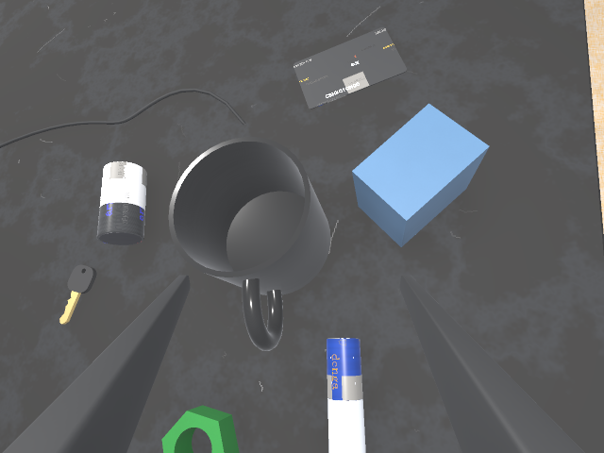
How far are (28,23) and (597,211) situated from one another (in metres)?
0.616

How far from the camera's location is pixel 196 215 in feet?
0.720

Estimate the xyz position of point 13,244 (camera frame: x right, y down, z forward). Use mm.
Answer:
(-266, 17, 313)

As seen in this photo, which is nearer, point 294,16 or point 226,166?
point 226,166

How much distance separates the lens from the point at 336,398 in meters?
0.196

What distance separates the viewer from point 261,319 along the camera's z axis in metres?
0.178

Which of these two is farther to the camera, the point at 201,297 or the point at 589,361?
the point at 201,297

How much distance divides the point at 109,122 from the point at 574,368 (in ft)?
1.350

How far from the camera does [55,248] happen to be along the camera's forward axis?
301 mm

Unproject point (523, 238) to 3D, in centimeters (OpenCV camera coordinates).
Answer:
(14.3, 0.8, 21.9)

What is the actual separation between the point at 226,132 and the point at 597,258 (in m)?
0.282

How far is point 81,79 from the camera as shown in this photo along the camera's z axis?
36.6 centimetres

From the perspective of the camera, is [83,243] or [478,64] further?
[83,243]

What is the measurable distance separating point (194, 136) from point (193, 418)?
22.4 centimetres

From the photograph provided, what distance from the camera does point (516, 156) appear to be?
0.237 meters

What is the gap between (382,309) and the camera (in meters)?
0.225

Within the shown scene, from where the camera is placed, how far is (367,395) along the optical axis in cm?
21.1
